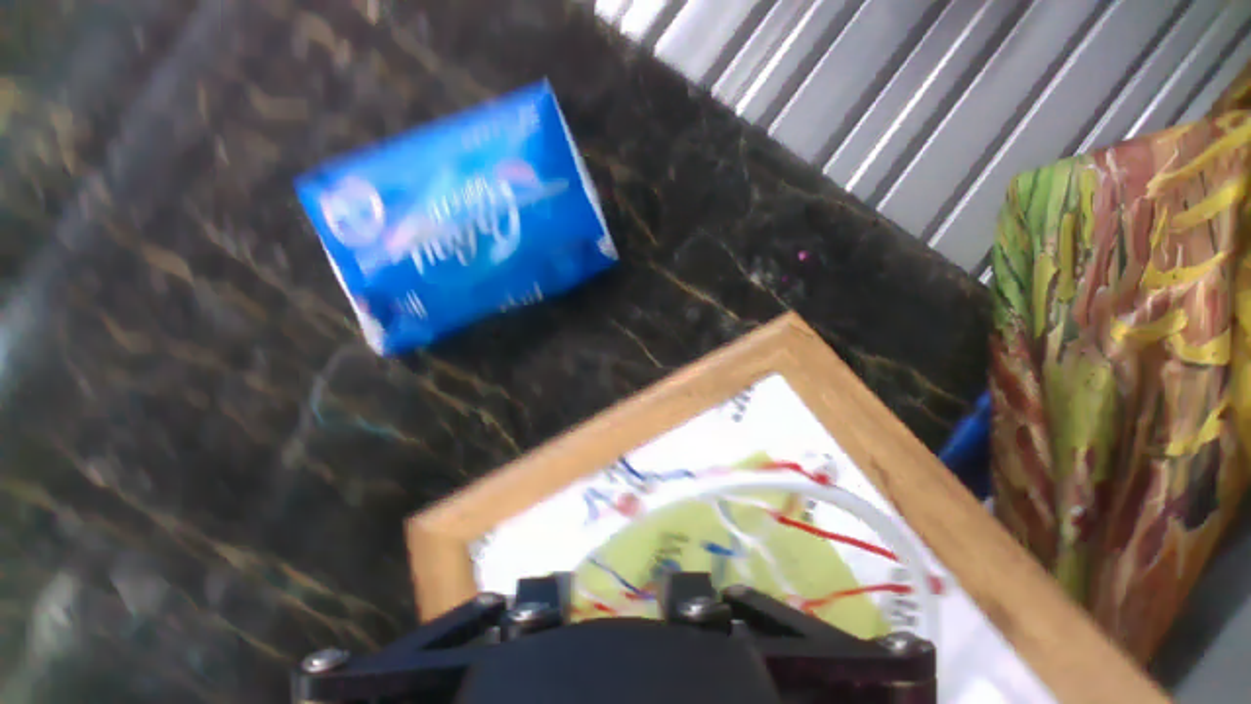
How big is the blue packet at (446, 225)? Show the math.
Physical span ≈ 14.2 cm
Edges: (335, 269), (587, 172)
Apparent span = √((587 - 335)² + (269 - 172)²) = 270 px
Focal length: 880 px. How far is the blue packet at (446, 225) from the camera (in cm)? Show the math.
Distance = focal length · physical span / apparent span = 880 · 14.2 / 270 = 46.3 cm
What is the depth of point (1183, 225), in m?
0.495
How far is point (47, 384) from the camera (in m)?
0.496
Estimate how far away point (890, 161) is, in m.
0.550
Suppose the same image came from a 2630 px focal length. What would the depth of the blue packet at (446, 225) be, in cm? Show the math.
Distance = focal length · physical span / apparent span = 2630 · 14.2 / 270 = 138.3 cm
